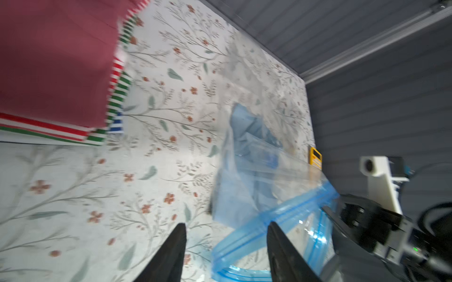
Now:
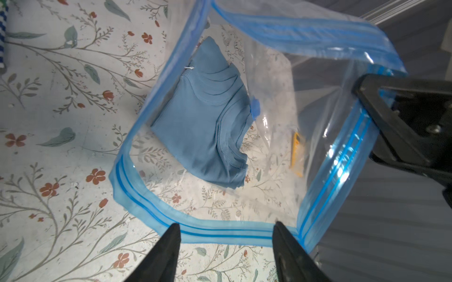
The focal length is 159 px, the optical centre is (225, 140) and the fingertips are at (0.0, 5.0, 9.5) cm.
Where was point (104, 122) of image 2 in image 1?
[172, 159]
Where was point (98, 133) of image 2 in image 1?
[169, 167]
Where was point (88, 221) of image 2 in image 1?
[167, 230]
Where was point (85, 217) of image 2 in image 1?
[165, 227]
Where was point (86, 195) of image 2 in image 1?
[164, 212]
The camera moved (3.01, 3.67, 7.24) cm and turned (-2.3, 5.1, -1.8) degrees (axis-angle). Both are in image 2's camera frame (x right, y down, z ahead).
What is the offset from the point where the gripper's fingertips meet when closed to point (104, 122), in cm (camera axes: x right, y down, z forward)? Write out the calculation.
Match in image 1: (172, 159)
Lens distortion: small
Corrected for the turn = (172, 159) rotated by (2.3, -5.1, 1.8) degrees = (155, 151)
Disparity in x = 155 - 104 = 51 px
Pixels from centre = 155 - 225 = -70 px
Depth = (focal length * move right - pixels from centre * move ahead) / disparity = (159 * 3.01 - (-70) * 7.24) / 51 = (478.59 - (-506.8)) / 51 = 985.39 / 51 = 19.3 cm
Right of the camera = (x - centre x) * depth / focal length = (104 - 225) * 19.3 / 159 = -14.7 cm
Down from the camera = (y - centre y) * depth / focal length = (122 - 140) * 19.3 / 159 = -2.2 cm
Offset = (right, down, depth) - fingertips = (-14.7, -2.2, 19.3) - (0.0, 5.0, 9.5) = (-14.7, -7.2, 9.8) cm
Would closing now pinch that exact spot? no
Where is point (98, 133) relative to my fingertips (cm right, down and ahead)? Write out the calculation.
Match in image 1: (169, 167)
Lens distortion: small
Corrected for the turn = (169, 167) rotated by (2.3, -5.1, 1.8) degrees = (152, 159)
Disparity in x = 152 - 98 = 54 px
Pixels from centre = 152 - 225 = -73 px
Depth = (focal length * move right - pixels from centre * move ahead) / disparity = (159 * 3.01 - (-73) * 7.24) / 54 = (478.59 - (-528.52)) / 54 = 1007.11 / 54 = 18.7 cm
Right of the camera = (x - centre x) * depth / focal length = (98 - 225) * 18.7 / 159 = -14.9 cm
Down from the camera = (y - centre y) * depth / focal length = (133 - 140) * 18.7 / 159 = -0.8 cm
Offset = (right, down, depth) - fingertips = (-14.9, -0.8, 18.7) - (0.0, 5.0, 9.5) = (-14.9, -5.8, 9.2) cm
Would closing now pinch that exact spot? no
